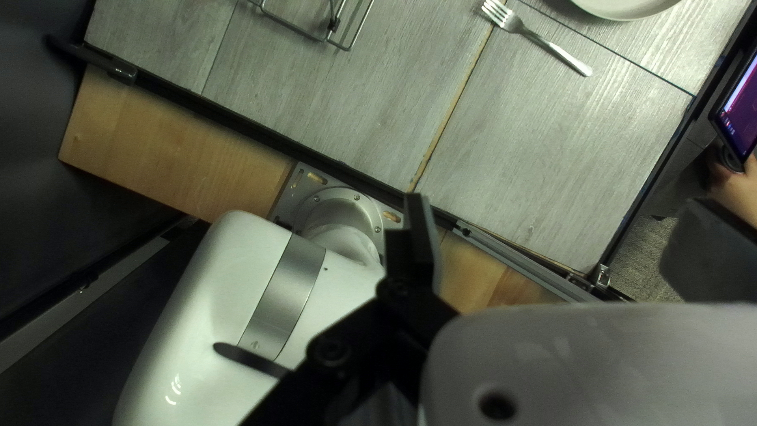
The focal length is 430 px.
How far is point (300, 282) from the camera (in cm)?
31.6
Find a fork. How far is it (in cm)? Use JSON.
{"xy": [506, 21], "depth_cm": 56.2}
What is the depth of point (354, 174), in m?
0.597
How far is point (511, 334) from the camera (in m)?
0.075
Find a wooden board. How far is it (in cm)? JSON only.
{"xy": [556, 136], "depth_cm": 60.1}
